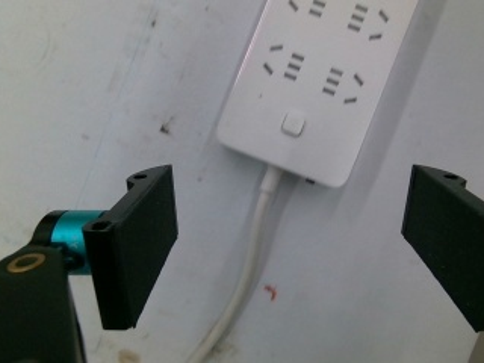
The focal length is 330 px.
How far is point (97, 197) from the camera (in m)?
0.233
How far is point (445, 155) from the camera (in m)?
0.226
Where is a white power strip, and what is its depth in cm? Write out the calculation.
Location: (300, 106)
Endpoints: (249, 45), (379, 96)
Size in pixels = √((379 − 249)² + (96 − 45)²) = 140 px
Real size ≈ 8.5 cm
Depth = focal length × real size / size in pixels = 330 × 8.5 / 140 = 20.0 cm
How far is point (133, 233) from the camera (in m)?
0.079
